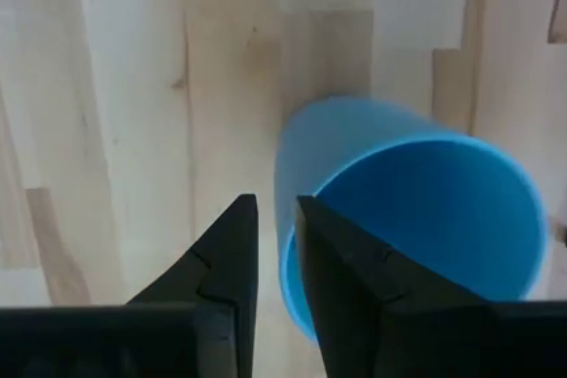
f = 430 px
### lateral delta fingertips to the blue cup near x=467, y=240
67 millimetres right.

### For alignment with the blue cup near x=467, y=240, how much vertical motion in the tool frame does the gripper need?
30 millimetres down.

### What depth would a depth sensor at the camera report for the blue cup near x=467, y=240?
149 millimetres.

